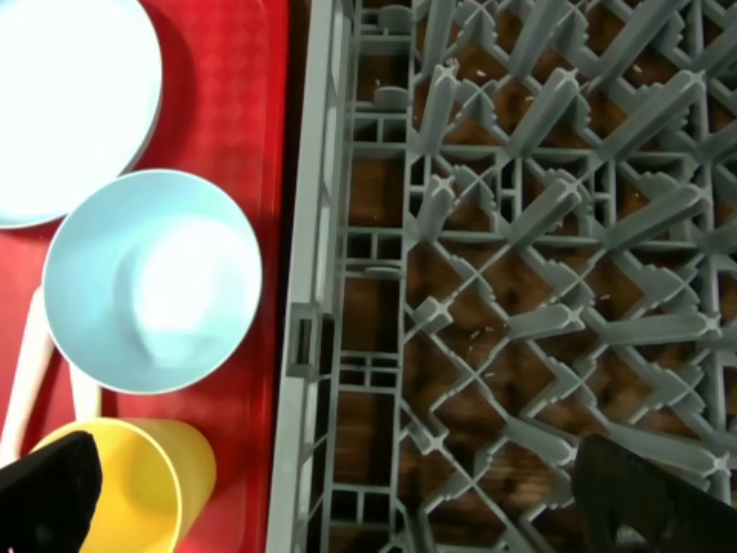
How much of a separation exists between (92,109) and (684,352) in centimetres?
38.7

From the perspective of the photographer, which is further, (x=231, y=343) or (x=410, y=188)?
(x=410, y=188)

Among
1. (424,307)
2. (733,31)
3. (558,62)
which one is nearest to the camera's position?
(424,307)

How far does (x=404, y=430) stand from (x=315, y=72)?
0.186 meters

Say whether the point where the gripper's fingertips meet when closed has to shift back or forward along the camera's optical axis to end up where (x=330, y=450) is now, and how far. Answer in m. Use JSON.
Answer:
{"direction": "forward", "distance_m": 0.174}

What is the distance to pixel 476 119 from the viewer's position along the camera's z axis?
298mm

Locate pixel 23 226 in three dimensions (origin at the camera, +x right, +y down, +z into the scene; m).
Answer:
(-0.209, -0.030, 0.287)

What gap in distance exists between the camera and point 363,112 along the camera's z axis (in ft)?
0.984

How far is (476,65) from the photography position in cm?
31.3

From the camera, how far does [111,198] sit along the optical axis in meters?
0.265

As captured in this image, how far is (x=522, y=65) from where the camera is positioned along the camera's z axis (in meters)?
0.294

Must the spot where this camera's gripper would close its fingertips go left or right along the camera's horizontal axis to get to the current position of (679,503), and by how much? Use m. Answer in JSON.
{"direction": "right", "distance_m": 0.049}

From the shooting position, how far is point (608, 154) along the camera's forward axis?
0.291 meters

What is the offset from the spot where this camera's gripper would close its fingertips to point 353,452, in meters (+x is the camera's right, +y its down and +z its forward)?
(-0.002, 0.063, 0.183)

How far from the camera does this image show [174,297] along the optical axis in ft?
0.954

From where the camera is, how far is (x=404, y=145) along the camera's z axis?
298 millimetres

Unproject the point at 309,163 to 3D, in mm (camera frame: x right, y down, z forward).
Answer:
(-25, -47, 207)

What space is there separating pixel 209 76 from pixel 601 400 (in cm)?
31.0

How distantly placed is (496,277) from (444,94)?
0.115 metres

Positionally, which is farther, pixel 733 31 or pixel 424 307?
pixel 733 31

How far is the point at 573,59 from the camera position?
1.018 feet

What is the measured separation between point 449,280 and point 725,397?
0.515 feet

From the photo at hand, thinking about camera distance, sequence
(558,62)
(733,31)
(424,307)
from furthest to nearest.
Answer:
(558,62) → (733,31) → (424,307)

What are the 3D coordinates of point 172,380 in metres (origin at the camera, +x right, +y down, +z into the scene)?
(-0.104, 0.055, 0.257)

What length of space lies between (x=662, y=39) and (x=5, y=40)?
16.82 inches

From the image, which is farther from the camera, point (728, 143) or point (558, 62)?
point (558, 62)

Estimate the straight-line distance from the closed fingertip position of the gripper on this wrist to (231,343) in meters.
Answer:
0.173
